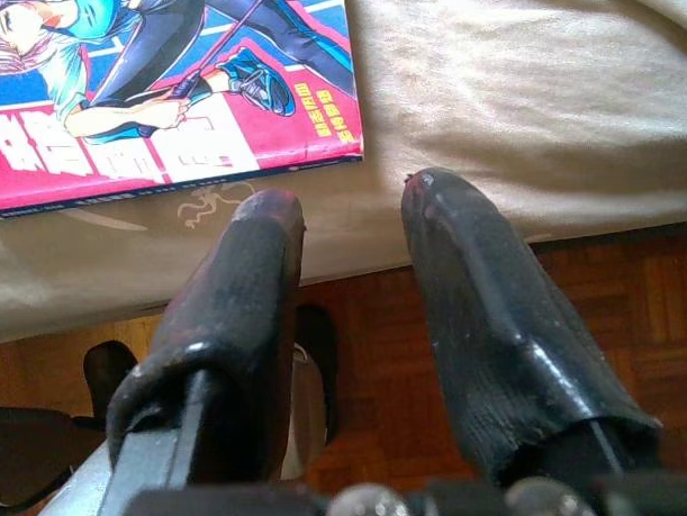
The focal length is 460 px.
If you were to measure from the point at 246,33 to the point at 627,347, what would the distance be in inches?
28.51

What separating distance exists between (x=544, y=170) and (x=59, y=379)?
748 mm

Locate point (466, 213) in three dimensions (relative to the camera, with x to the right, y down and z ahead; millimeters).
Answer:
(19, -7, 71)

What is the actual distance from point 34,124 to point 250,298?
22.8cm

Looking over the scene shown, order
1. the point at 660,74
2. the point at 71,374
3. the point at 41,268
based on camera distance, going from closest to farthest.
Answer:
the point at 660,74, the point at 41,268, the point at 71,374

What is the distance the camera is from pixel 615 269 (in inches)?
27.00

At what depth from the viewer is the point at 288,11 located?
0.692 ft

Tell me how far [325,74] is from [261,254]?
169 mm

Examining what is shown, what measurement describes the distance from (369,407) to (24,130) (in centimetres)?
58.6

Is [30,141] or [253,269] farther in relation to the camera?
[30,141]

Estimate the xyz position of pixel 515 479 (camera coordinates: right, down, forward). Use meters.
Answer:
(0.026, 0.033, 0.067)

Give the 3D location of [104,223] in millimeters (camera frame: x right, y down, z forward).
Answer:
(-127, -18, 238)

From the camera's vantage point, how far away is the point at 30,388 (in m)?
0.695

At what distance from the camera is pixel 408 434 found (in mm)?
686

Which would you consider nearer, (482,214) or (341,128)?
(482,214)

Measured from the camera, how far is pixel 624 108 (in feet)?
0.685

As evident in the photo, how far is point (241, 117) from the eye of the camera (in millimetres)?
216

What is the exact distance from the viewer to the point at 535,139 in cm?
21.6

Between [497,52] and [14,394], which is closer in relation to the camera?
[497,52]

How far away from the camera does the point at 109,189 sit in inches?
8.68

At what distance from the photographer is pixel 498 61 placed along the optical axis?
21.2 cm

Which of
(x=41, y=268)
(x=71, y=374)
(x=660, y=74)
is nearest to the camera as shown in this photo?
(x=660, y=74)

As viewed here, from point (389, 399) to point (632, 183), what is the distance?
535 millimetres
